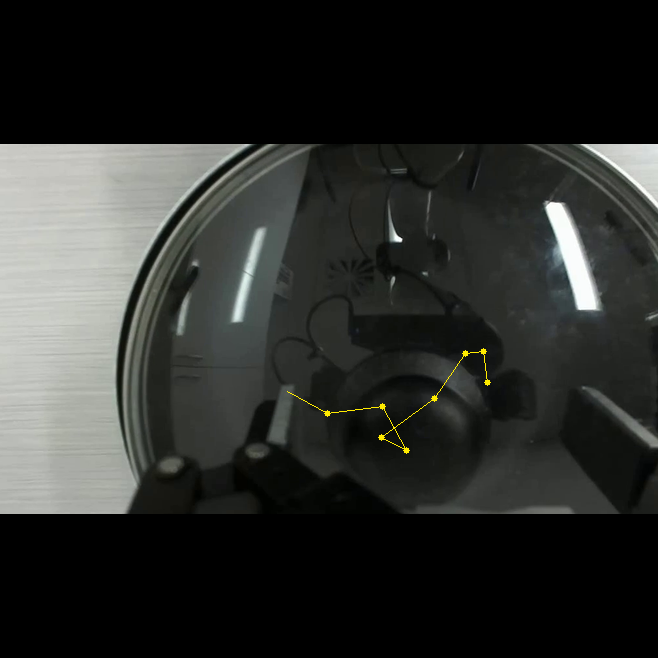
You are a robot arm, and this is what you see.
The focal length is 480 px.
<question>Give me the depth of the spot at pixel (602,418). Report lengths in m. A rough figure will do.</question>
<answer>0.14 m</answer>
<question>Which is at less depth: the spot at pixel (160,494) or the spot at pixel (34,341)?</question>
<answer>the spot at pixel (160,494)</answer>
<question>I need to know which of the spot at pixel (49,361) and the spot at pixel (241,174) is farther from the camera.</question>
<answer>the spot at pixel (49,361)</answer>
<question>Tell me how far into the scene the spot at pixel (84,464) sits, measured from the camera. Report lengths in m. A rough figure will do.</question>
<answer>0.35 m</answer>
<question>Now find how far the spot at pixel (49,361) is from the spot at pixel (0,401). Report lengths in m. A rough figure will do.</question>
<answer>0.05 m</answer>
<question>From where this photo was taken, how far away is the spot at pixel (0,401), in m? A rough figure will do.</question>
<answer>0.35 m</answer>
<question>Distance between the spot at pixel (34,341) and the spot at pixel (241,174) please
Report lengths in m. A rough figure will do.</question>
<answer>0.23 m</answer>
